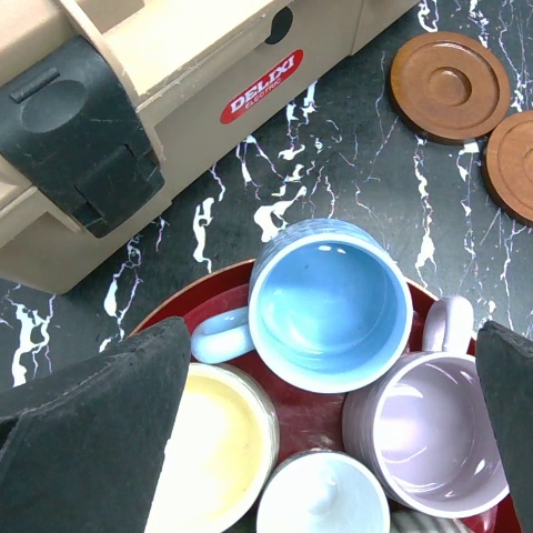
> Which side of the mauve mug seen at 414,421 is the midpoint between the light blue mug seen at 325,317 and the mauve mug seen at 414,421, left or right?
left
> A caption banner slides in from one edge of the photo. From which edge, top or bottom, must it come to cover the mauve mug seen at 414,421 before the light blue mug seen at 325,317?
bottom
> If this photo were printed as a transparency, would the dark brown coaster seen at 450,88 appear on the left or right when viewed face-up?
right
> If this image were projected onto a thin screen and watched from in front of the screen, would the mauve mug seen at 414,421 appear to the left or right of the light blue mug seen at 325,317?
right
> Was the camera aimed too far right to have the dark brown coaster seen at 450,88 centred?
no
